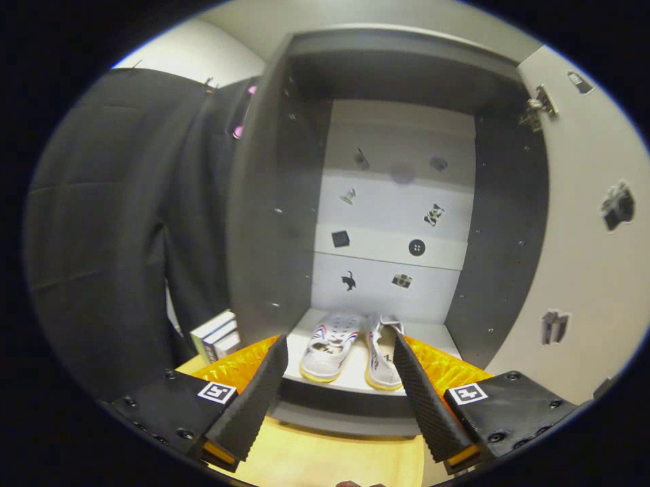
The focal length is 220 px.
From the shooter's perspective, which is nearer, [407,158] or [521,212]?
[521,212]

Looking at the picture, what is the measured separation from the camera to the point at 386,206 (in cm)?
45.8

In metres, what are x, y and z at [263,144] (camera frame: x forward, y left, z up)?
(0.244, 0.082, 0.144)

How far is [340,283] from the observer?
0.512 metres

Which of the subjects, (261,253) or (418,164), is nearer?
(261,253)

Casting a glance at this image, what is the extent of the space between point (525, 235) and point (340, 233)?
0.377 m

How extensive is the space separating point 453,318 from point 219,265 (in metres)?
0.697

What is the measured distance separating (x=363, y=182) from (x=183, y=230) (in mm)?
665

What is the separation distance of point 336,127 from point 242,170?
0.349 meters

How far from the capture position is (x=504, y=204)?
262 millimetres

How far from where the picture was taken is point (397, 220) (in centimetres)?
45.5

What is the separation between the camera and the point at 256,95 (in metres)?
0.198

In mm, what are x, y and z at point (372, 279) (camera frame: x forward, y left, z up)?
(489, -109, -96)

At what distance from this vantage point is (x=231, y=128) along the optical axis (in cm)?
58.9

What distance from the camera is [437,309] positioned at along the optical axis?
1.486ft

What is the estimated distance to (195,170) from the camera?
0.642m

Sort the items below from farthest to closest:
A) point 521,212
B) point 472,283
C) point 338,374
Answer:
point 472,283
point 338,374
point 521,212

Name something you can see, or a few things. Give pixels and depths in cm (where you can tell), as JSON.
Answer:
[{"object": "hinge", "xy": [538, 108]}, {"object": "black cloth wall", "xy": [112, 224]}, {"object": "light wooden floor", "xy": [328, 456]}, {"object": "white box", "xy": [217, 333], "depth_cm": 45.7}, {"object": "shoe cabinet", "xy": [274, 224], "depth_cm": 32.0}]
